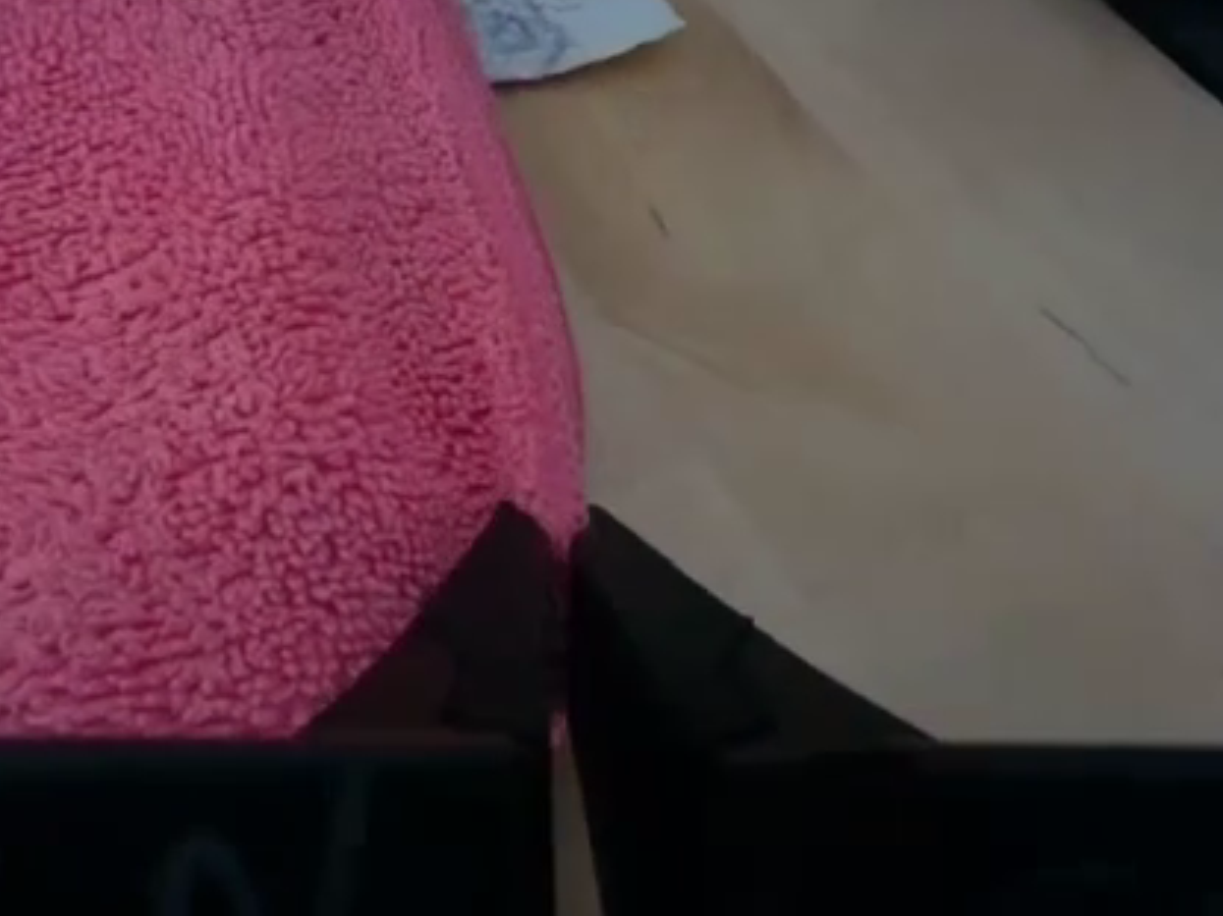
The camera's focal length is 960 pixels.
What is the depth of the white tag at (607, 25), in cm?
14.2
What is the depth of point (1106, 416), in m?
0.118
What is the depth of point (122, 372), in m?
0.116
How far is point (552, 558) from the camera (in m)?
0.090
